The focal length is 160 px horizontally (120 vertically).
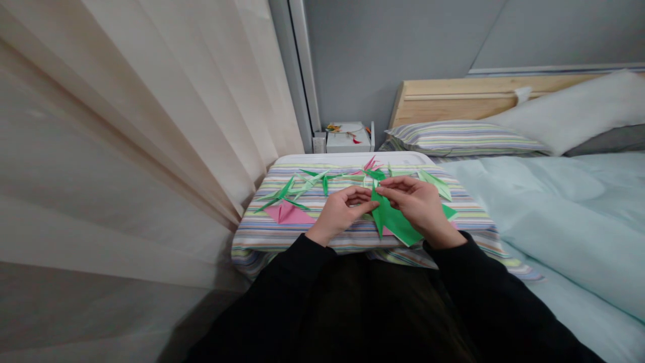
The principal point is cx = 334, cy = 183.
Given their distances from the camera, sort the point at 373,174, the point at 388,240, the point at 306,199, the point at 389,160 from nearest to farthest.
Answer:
the point at 388,240 → the point at 306,199 → the point at 373,174 → the point at 389,160

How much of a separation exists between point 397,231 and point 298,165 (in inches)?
13.19

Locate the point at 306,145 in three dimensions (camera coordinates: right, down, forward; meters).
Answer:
(-0.165, -0.294, 0.942)

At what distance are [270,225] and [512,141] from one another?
1209 millimetres

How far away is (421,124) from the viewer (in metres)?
0.850

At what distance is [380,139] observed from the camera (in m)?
1.364

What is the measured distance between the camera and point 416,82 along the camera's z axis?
949 millimetres

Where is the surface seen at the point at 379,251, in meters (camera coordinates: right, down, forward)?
(0.108, 0.215, 0.383)

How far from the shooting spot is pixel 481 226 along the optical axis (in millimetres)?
303

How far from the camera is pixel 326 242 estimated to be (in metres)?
0.250

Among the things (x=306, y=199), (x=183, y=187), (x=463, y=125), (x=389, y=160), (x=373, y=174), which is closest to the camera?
(x=183, y=187)

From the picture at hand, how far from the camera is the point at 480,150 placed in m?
0.835

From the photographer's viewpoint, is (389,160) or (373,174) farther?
(389,160)

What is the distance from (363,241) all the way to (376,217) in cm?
7.1

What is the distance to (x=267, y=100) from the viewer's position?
0.431 m

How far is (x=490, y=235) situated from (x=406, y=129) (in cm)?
82.9

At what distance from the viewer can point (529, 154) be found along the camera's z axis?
36.04 inches

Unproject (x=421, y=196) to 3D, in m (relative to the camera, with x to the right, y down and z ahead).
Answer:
(0.128, 0.027, 0.236)

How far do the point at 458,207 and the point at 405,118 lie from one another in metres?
1.029

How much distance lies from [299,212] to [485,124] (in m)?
1.100

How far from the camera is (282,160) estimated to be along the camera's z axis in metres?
0.530

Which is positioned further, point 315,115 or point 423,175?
point 315,115

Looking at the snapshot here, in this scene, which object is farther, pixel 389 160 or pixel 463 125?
pixel 463 125
